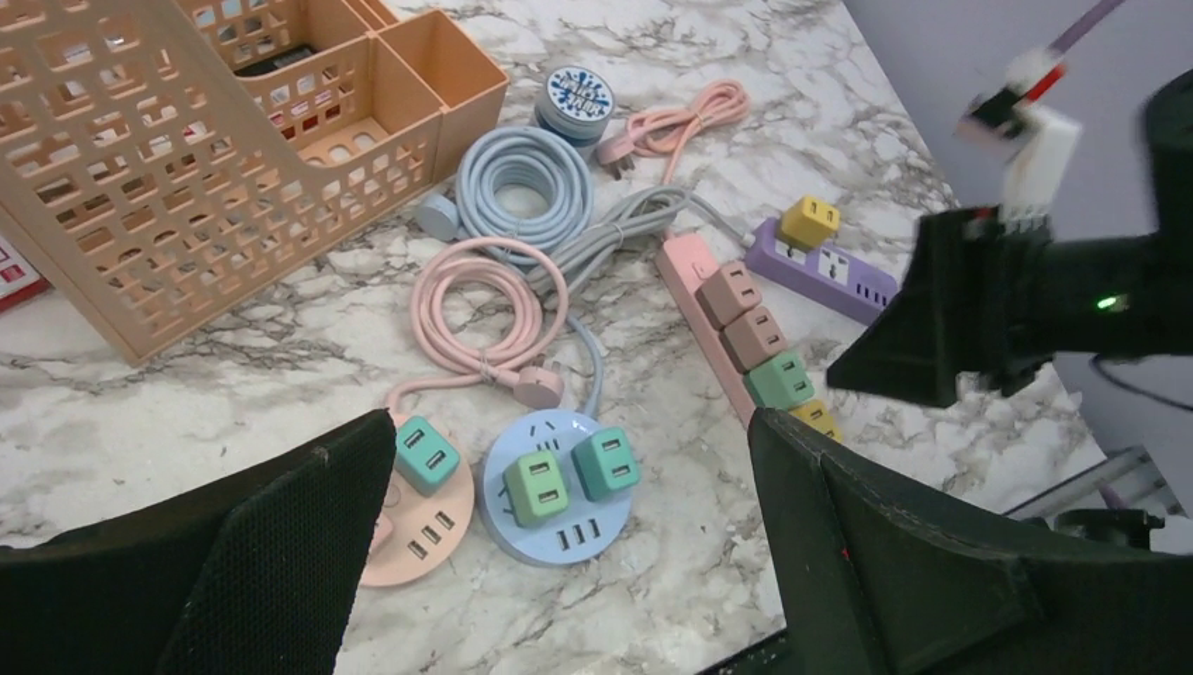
**Question:** If someone behind the camera can't find the yellow plug, should I say check to the left or right of the round pink hub at pixel (415, 540)?
**Answer:** right

**Question:** Pulled directly away from the camera, would the purple strip lead the way ahead of the round blue hub at pixel (556, 540)?
**Answer:** yes

**Question:** To list the yellow plug after the round blue hub at pixel (556, 540) when naming things across the image from one edge to the other, which edge, left or right, do you begin at?
**Answer:** left

**Question:** If the round blue hub at pixel (556, 540) were in the middle of the frame, which direction, right or left, would the camera turn to put the purple strip there instead?
**Answer:** right

**Question:** If the photo is rotated 90 degrees clockwise, which ends up farther left: the round blue hub at pixel (556, 540) or the purple strip?
**Answer:** the round blue hub

**Question:** To swap the round pink hub at pixel (415, 540) and the purple strip, which way should someone at the camera slide the purple strip, right or left?
**Answer:** left

